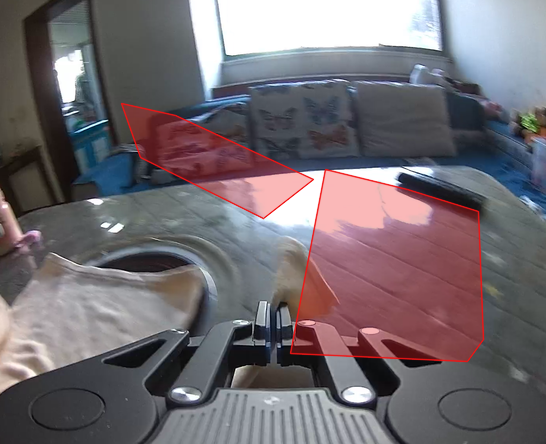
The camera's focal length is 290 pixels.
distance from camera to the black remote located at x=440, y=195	0.40 metres
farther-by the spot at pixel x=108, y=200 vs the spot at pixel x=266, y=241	0.21 metres
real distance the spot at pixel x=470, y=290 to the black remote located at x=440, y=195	0.21 metres
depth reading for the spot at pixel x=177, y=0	1.48 metres
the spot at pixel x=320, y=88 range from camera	1.56 metres
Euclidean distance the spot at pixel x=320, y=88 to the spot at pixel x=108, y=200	1.38 metres
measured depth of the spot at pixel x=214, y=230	0.40 metres
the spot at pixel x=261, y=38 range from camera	2.25 metres
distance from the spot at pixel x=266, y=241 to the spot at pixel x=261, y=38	2.52 metres
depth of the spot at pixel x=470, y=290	0.24 metres
